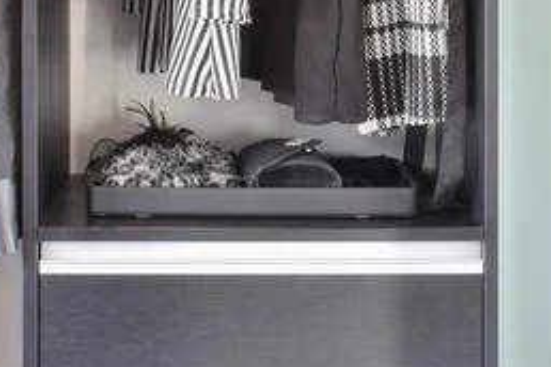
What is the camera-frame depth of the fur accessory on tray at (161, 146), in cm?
170.4
